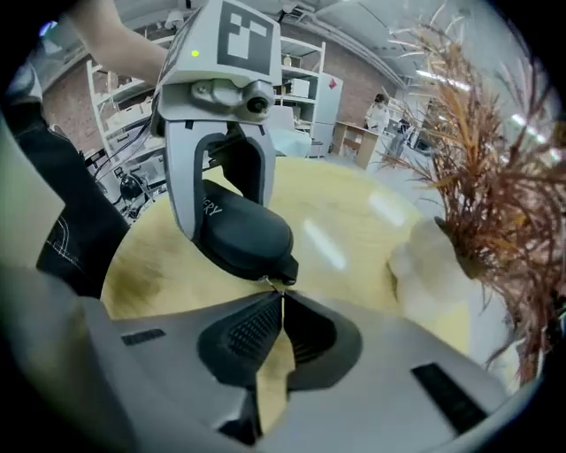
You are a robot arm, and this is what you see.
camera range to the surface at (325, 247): 15.9 centimetres
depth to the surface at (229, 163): 16.4 centimetres
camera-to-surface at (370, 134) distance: 192.8 centimetres
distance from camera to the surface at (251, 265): 10.8 centimetres
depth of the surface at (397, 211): 22.0 centimetres
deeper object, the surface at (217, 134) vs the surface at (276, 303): the surface at (217, 134)
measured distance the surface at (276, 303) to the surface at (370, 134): 300.1 centimetres
